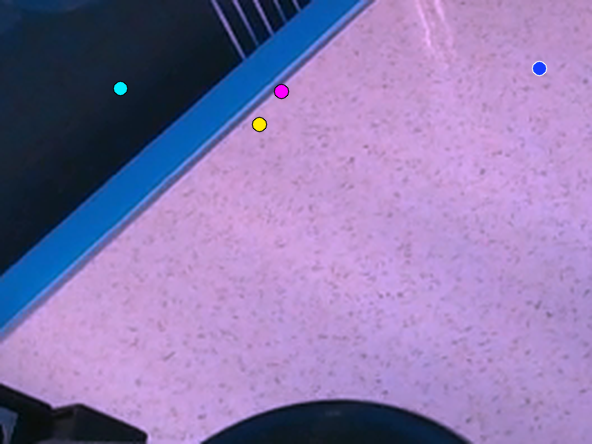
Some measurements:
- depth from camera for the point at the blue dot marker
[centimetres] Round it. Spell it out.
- Sixty-four centimetres
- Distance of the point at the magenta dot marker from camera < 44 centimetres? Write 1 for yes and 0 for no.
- 0
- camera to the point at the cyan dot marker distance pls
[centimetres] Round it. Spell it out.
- Seventy-four centimetres
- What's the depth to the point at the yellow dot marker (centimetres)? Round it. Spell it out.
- Seventy-two centimetres
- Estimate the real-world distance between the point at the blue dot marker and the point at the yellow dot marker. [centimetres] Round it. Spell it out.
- Twenty-three centimetres
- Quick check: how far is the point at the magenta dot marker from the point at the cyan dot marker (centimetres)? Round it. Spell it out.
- Thirteen centimetres
